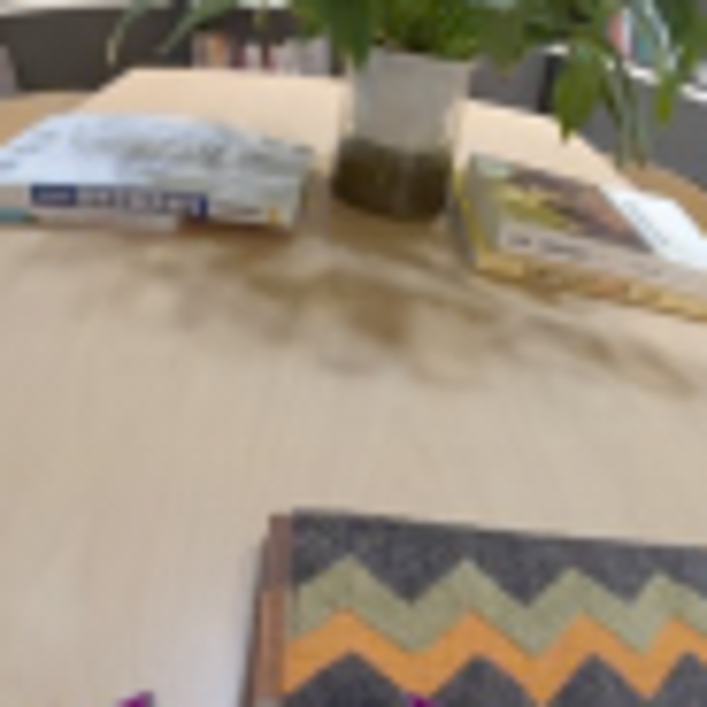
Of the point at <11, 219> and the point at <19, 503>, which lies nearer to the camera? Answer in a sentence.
The point at <19, 503> is closest.
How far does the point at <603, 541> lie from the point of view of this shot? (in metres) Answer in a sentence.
That's 0.246 m.
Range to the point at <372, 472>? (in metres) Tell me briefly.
Depth: 0.284 m.
